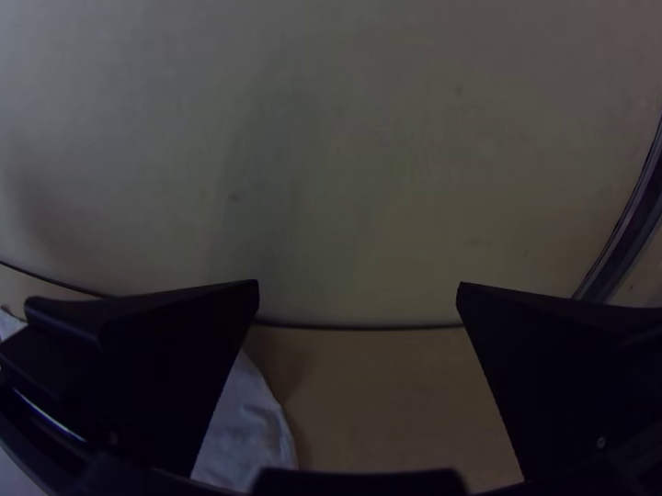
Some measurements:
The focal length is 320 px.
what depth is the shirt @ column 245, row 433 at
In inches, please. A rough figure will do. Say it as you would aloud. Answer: twelve inches
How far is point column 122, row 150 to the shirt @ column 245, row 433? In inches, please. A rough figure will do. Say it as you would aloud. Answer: thirteen inches
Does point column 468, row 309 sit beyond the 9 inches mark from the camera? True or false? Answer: false
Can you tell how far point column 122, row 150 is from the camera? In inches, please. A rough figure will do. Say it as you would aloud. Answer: eleven inches
